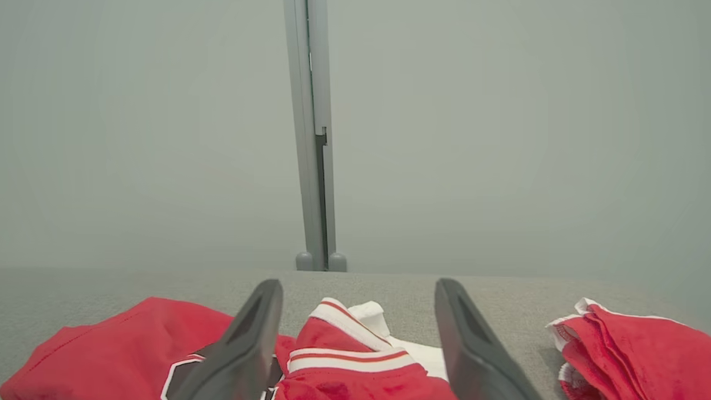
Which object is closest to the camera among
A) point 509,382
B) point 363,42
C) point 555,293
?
point 509,382

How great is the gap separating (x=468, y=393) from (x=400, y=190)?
69.0 cm

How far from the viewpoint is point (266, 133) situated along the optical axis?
75.4 cm

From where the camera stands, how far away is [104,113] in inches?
30.17

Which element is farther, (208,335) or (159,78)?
(159,78)

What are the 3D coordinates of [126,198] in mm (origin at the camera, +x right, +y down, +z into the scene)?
(-497, -4, 818)

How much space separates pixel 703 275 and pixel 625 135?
1.178ft

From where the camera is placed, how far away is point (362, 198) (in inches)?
30.50

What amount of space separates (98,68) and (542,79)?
2.649 feet

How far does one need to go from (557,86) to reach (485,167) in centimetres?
17.5

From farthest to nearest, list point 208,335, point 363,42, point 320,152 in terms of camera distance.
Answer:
point 320,152 > point 363,42 > point 208,335

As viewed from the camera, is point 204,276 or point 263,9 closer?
point 204,276

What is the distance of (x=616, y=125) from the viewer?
690 mm

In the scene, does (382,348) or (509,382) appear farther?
(382,348)

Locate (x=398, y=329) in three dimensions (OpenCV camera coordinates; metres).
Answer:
(0.040, 0.125, 0.356)

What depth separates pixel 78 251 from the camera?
2.857ft

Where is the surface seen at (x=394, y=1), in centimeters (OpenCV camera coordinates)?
(6.1, -32.1, 66.9)

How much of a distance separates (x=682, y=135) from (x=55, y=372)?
935 millimetres

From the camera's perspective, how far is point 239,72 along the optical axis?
0.72m

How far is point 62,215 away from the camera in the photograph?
84.4 cm

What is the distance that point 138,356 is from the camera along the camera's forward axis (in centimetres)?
25.6

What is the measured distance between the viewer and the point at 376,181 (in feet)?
2.50

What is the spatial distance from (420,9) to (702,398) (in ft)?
2.08
